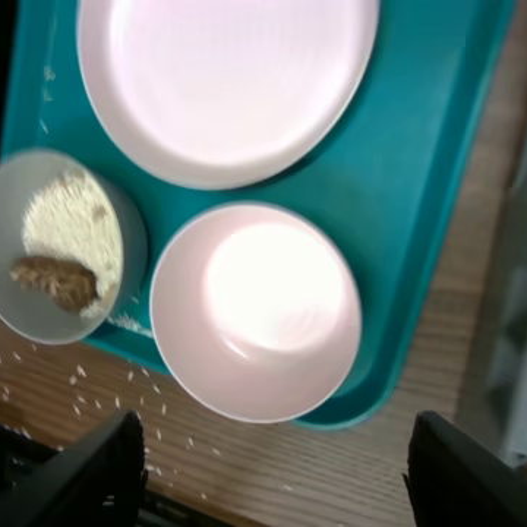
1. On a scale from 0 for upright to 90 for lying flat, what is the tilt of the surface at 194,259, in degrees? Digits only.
28
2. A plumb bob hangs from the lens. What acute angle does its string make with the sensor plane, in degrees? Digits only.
69
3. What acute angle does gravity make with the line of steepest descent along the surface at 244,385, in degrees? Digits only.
28
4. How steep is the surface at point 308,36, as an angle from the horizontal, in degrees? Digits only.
1
